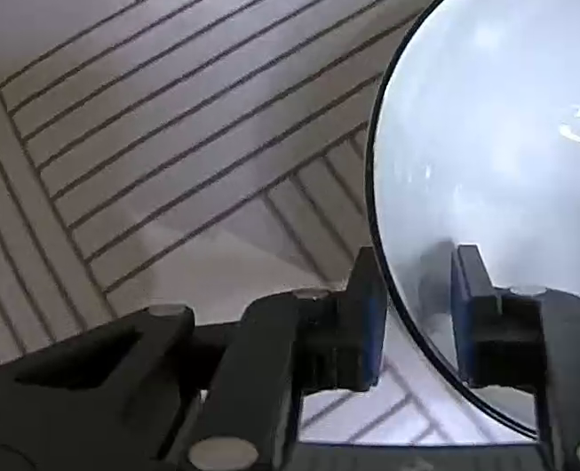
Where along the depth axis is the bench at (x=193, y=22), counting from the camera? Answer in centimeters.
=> Close to 20.4 cm.
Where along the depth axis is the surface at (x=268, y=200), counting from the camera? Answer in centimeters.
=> Close to 19.4 cm.
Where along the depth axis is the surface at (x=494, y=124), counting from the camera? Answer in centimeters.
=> Close to 16.7 cm.
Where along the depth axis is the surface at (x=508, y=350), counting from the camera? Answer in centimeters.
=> Close to 9.9 cm.
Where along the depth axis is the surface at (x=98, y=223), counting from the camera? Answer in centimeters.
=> Close to 19.3 cm.
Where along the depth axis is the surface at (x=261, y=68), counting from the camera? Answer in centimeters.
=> Close to 20.1 cm.
